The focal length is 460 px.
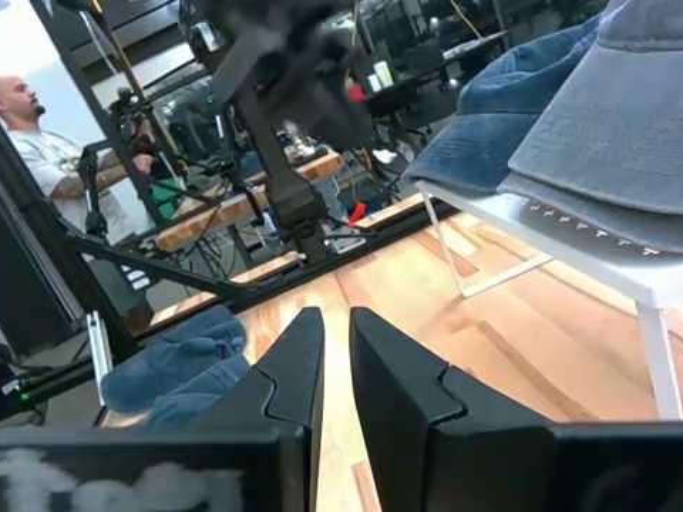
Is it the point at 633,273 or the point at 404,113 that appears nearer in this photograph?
the point at 633,273

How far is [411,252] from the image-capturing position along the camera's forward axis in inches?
28.42

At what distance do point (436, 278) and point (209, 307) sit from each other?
40.3 cm

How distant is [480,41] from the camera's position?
4.266m

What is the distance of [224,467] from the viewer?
3.3 centimetres

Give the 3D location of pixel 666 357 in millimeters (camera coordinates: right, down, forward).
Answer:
(148, 47, 223)

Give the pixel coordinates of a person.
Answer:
(26, 120)

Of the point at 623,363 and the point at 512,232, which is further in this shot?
the point at 623,363

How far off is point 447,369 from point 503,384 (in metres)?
0.371

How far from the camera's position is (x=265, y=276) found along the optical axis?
2.724 ft

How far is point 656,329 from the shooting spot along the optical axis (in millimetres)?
218

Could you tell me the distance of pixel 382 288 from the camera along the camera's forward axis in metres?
0.658

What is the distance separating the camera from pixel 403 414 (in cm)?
7.3

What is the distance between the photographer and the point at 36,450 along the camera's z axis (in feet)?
0.105

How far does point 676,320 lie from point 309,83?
14.19 inches

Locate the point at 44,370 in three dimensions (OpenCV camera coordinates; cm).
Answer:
(-54.2, 21.0, 79.8)

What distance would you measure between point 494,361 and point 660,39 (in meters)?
0.297

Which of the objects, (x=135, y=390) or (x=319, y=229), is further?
(x=319, y=229)
